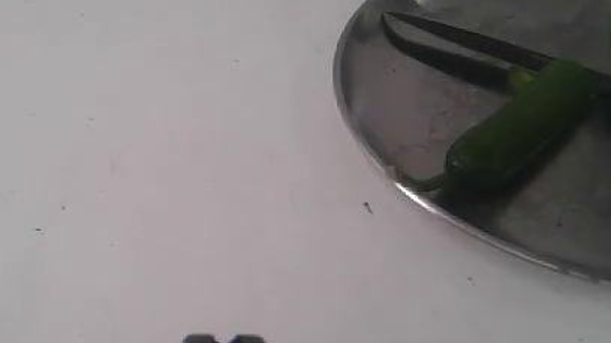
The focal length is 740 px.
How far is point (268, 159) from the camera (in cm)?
33.4
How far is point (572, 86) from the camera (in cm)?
33.0
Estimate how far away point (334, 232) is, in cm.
29.9
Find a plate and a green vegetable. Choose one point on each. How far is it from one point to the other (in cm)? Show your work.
Plate: at (602, 211), depth ≈ 29.1 cm
Green vegetable: at (493, 152), depth ≈ 30.4 cm
Gap in the image plane ≈ 4.4 cm
Depth gap = 30.4 − 29.1 = 1.3 cm
Distance = √(gap in the image plane² + depth gap²) = √(4.4² + 1.3²) = 4.6 cm
